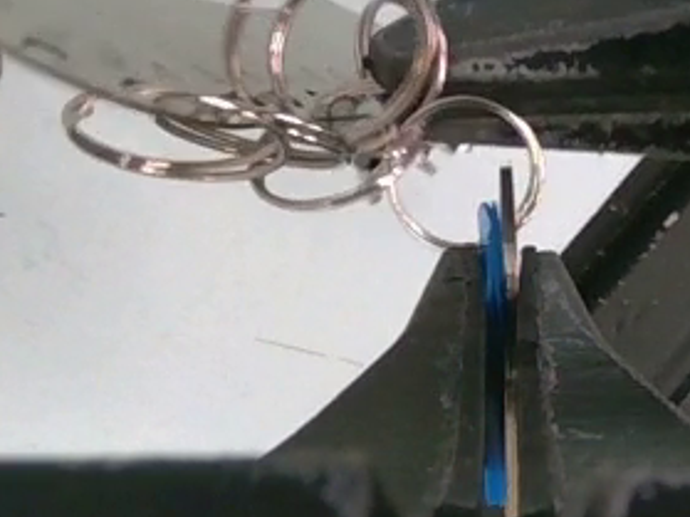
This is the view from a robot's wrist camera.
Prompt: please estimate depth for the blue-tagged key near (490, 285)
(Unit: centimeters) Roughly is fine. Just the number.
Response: 12

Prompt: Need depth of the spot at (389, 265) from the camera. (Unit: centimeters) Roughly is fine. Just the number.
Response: 41

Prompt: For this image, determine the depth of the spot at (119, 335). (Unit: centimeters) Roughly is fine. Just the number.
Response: 40

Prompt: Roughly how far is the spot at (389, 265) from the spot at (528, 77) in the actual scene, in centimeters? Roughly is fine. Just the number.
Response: 29

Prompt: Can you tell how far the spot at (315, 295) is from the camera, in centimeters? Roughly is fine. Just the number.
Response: 41

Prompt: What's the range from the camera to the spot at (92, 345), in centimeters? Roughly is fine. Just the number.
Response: 40

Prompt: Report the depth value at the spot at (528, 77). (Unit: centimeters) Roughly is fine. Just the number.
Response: 12

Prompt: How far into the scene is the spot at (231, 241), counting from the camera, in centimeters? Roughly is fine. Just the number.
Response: 39

